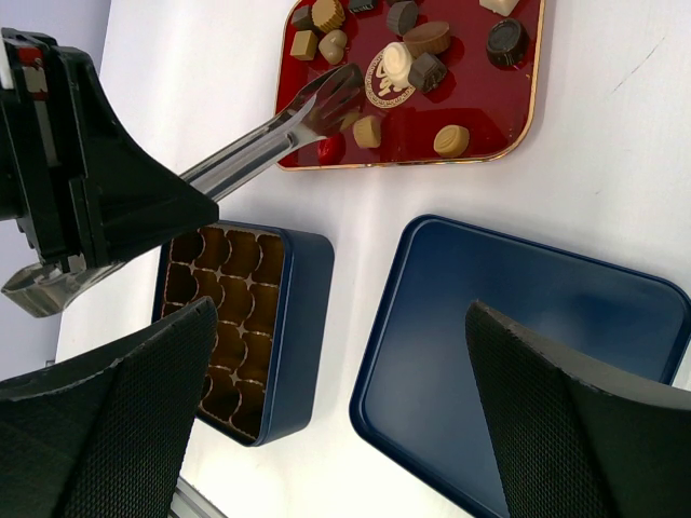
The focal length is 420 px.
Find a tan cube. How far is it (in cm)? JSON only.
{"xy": [306, 42], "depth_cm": 38.8}
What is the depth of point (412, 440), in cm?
32.0
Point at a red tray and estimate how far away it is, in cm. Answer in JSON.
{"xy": [488, 99], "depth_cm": 30.2}
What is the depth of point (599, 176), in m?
0.259
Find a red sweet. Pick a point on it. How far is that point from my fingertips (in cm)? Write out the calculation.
Where the fingertips would meet: at (339, 309), depth: about 14.9 cm
Red sweet: at (332, 148), depth: about 37.2 cm
Ahead = object depth - fingertip depth = 37.2 - 14.9 = 22.3 cm
Right of the fingertips: about -1.0 cm
Down from the fingertips: about -11.5 cm
Total distance = sqrt(ahead^2 + right^2 + down^2) = sqrt(22.3^2 + (-1.0)^2 + (-11.5)^2) = 25.1 cm
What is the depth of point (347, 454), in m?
0.355
